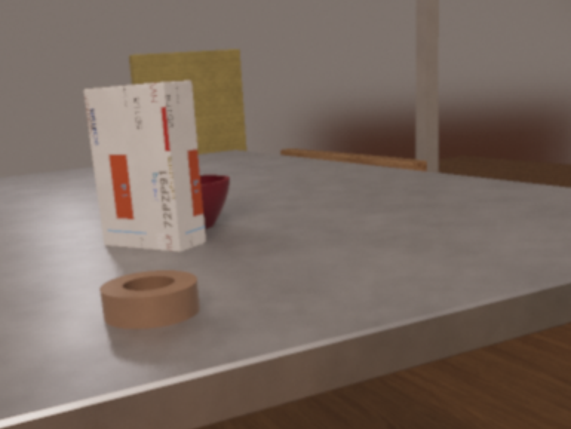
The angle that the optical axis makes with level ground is 10°.
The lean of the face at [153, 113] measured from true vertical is 0°.
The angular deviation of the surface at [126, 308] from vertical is 0°.
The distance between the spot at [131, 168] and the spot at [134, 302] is 223 millimetres.
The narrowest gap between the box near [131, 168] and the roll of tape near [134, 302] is 130 millimetres.
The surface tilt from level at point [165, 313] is 90°.
